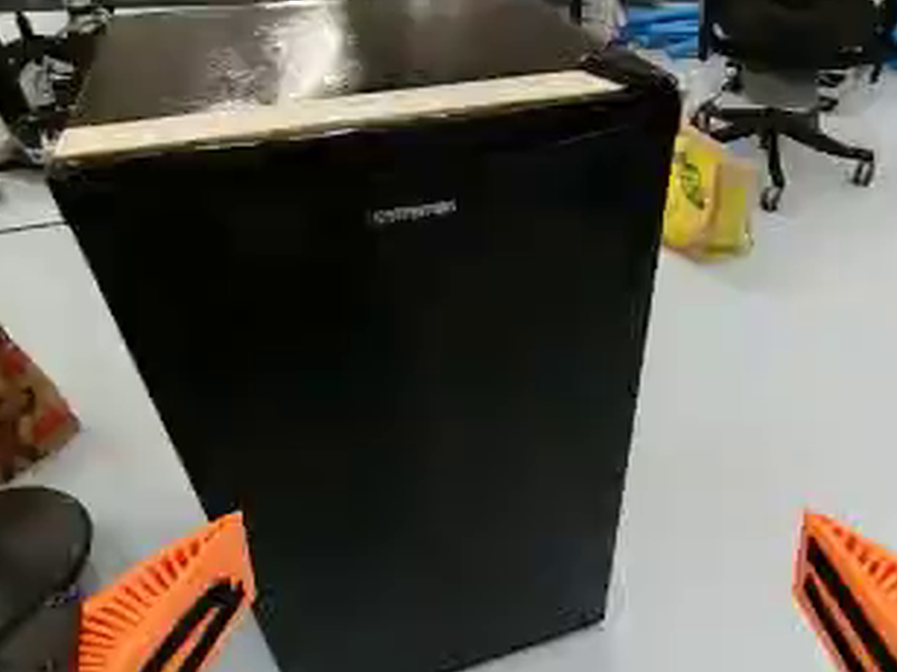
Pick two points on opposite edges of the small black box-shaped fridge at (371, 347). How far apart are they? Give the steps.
Physical size ≈ 43.9 cm
Endpoints: (138, 372), (650, 318)
Size in pixels = √((650 − 138)² + (372 − 318)²) = 515 px
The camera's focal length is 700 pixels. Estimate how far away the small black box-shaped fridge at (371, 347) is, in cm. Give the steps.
Depth = focal length × physical size / size in pixels = 700 × 43.9 / 515 = 59.7 cm
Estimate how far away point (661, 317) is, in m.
1.599
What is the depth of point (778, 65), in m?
2.014
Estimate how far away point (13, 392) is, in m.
1.199
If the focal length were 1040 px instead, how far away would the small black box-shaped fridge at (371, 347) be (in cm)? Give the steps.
Depth = focal length × physical size / size in pixels = 1040 × 43.9 / 515 = 88.7 cm
